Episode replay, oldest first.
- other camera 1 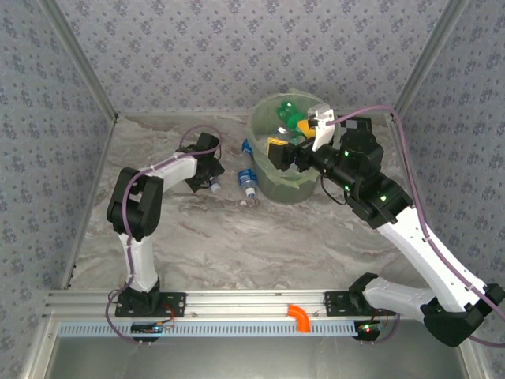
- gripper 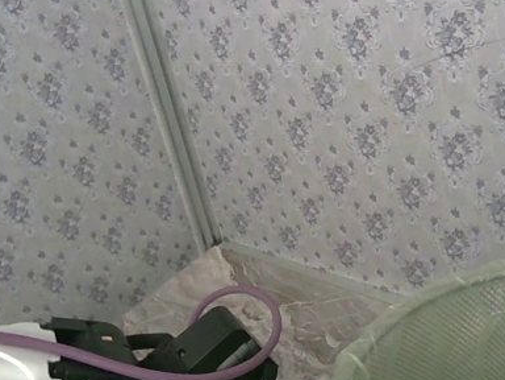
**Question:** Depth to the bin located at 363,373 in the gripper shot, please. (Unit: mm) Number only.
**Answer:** 274

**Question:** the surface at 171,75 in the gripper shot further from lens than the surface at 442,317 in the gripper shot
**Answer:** yes

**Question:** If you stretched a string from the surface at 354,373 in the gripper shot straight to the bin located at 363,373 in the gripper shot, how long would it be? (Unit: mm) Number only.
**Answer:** 7

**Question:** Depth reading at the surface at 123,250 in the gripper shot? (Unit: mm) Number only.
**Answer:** 887

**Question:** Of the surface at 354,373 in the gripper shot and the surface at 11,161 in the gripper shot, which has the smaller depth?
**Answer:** surface at 354,373 in the gripper shot

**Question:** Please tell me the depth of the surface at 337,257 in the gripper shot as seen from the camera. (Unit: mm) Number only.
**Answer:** 816

